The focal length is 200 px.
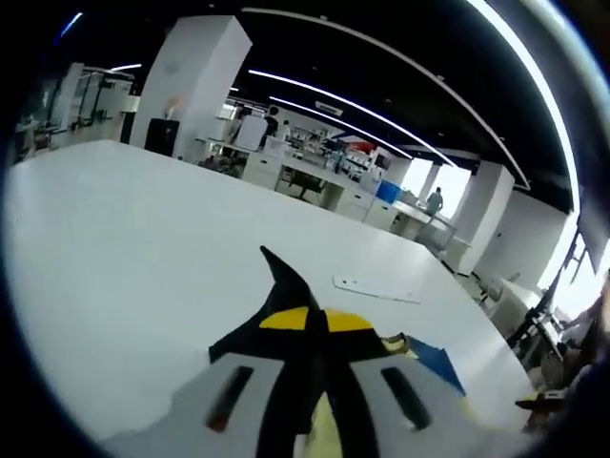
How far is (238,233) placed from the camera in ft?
1.708

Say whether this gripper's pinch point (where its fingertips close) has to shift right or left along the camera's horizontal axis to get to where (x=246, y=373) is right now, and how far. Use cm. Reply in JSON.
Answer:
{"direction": "left", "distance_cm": 2.2}

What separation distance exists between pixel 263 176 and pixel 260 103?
4.200 m

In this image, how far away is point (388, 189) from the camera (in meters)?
2.596

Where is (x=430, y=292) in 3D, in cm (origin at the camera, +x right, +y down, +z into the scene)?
(41.4, 23.7, 60.3)

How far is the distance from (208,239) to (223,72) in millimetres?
2963

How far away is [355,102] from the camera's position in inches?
159.44

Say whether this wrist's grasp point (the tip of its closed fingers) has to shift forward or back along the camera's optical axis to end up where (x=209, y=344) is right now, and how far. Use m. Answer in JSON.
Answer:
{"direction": "forward", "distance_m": 0.091}

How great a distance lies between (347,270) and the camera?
557mm

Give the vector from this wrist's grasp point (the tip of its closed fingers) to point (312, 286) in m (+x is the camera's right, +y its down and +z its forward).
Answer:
(-0.001, 0.085, 0.311)

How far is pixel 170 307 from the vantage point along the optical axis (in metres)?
0.234

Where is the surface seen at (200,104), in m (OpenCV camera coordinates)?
(-1.461, -1.563, 1.950)

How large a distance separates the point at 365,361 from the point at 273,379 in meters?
0.035

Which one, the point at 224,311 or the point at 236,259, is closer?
the point at 224,311

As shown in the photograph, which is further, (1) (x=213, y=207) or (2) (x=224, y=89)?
(2) (x=224, y=89)

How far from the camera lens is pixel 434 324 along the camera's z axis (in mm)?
434

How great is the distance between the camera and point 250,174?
2.156 meters

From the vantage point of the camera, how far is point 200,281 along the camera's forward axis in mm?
317

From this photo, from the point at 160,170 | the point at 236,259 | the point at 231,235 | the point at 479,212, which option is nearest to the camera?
the point at 236,259

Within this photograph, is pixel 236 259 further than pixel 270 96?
No

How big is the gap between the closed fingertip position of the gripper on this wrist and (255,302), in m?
0.245

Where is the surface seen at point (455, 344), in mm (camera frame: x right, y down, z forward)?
(376, 317, 367)

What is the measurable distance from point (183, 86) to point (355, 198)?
262.1cm

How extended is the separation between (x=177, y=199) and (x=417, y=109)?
14.200 feet

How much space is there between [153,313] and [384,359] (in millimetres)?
314

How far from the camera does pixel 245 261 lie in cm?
42.4

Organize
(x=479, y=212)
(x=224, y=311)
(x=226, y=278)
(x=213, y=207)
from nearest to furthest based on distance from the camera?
(x=224, y=311)
(x=226, y=278)
(x=213, y=207)
(x=479, y=212)
